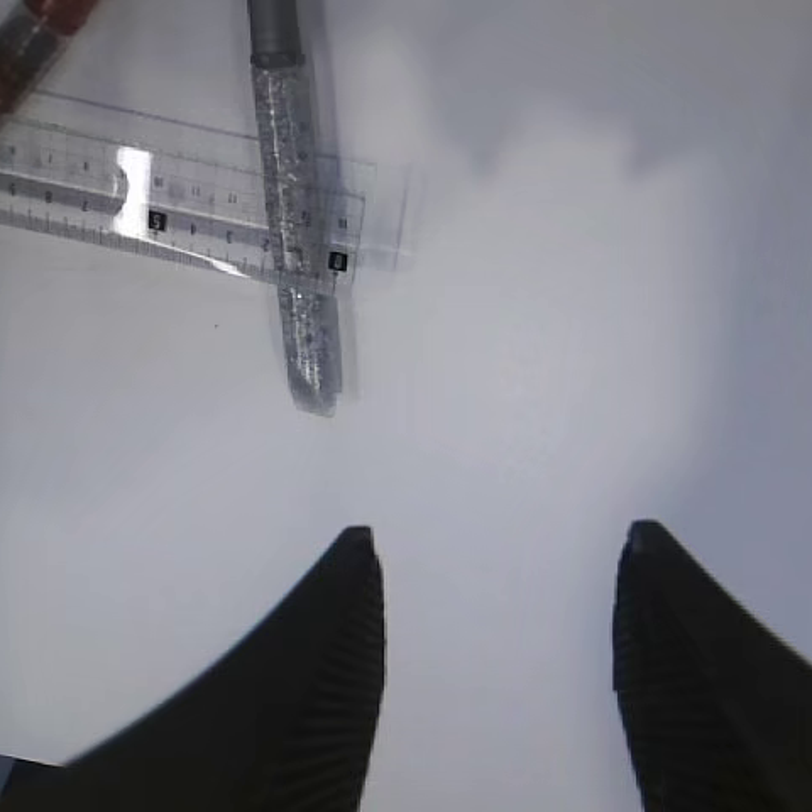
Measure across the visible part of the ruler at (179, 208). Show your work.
Physical size ≈ 3.9 cm
Edges: (168, 261), (198, 125)
Apparent size = sqrt((198 - 168)^2 + (261 - 125)^2) = 139 px
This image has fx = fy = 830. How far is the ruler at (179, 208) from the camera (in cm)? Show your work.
Distance = focal length * physical size / apparent size = 830 * 3.9 / 139 = 23.3 cm
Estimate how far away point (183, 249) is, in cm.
23.9
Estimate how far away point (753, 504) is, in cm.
25.7
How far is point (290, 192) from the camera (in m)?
0.223
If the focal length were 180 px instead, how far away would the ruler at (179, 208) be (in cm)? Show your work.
Distance = focal length * physical size / apparent size = 180 * 3.9 / 139 = 5.1 cm
